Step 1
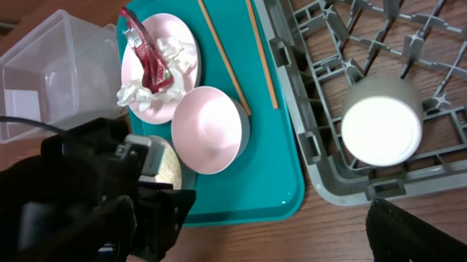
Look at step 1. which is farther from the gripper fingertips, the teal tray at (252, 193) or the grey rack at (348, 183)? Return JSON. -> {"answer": "teal tray"}
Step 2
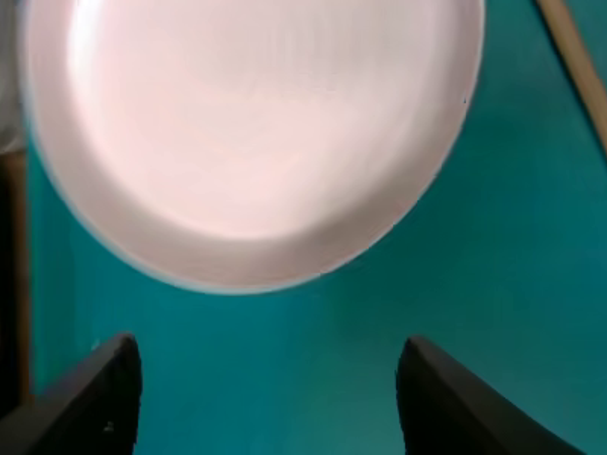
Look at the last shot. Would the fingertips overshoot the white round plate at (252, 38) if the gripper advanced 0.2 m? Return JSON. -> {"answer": true}
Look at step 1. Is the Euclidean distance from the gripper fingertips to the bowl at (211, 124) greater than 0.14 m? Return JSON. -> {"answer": true}
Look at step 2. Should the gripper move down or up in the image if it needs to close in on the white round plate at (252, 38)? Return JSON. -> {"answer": "up"}
